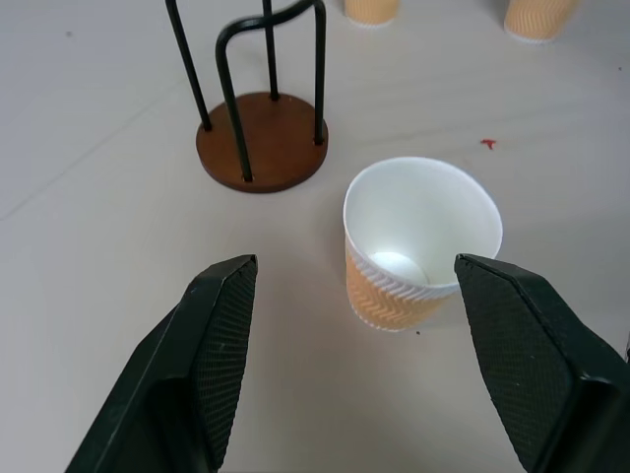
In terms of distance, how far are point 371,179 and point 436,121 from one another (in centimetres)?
16.8

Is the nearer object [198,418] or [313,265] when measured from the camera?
[198,418]

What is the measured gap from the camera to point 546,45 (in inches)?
14.89

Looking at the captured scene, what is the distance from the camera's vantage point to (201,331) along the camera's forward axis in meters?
0.065

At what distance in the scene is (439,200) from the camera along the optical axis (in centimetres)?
20.5

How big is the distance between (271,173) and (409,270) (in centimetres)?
12.4

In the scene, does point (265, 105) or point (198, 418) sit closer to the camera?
point (198, 418)

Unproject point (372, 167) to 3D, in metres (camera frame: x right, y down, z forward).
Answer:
(0.028, -0.034, 0.188)

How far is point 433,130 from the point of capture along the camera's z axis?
32.1 cm

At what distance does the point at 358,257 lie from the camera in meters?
0.176

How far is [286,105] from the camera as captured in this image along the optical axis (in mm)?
329

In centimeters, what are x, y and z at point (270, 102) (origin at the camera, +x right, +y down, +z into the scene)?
(-3.9, -11.6, 33.2)

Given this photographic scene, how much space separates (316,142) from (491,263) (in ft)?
0.763

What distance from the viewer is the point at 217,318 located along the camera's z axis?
7.0 cm

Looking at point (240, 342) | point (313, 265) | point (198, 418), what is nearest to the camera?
point (198, 418)

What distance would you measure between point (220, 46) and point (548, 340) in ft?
0.638

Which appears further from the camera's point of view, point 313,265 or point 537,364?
point 313,265

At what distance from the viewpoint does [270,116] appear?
1.059ft

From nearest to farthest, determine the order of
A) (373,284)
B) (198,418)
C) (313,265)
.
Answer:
1. (198,418)
2. (373,284)
3. (313,265)

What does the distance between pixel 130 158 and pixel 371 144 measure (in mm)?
196

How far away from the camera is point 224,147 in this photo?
306 millimetres

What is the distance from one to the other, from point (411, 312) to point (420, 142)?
0.170m

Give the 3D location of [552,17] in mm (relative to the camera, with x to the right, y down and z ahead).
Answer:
(221, -206, 356)
